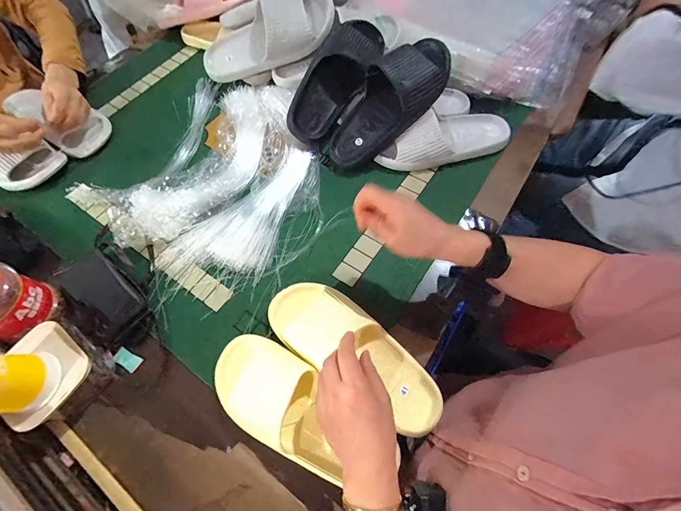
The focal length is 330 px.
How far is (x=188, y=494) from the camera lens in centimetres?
40.4

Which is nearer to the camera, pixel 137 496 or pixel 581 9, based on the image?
pixel 137 496

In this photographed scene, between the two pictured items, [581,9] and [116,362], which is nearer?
[116,362]

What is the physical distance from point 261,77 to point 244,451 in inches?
27.62

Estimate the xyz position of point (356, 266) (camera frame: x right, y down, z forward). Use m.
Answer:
(0.026, 0.017, 0.533)

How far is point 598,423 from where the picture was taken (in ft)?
0.828

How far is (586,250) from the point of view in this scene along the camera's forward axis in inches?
16.08

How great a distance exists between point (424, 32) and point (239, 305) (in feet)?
2.167

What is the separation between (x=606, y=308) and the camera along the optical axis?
1.154 feet

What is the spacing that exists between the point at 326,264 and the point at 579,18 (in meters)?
0.818

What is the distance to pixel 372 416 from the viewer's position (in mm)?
317

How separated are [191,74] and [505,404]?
2.878 ft

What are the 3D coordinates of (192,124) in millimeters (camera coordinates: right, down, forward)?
(-314, -279, 691)

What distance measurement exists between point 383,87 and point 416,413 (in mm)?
515

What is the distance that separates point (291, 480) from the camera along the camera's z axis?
1.330 ft

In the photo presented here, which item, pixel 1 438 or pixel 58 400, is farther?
pixel 58 400

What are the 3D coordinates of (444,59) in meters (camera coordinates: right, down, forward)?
(0.181, -0.342, 0.568)

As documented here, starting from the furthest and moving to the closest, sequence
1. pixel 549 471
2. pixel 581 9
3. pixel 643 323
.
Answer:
pixel 581 9 → pixel 643 323 → pixel 549 471

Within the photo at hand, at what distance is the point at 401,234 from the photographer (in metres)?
0.384

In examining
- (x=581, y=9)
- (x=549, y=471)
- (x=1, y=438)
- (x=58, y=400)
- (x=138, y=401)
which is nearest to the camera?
(x=549, y=471)

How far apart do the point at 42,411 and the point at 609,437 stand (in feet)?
1.913

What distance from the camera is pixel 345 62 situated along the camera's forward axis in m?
0.584

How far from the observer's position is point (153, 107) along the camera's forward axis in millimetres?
722
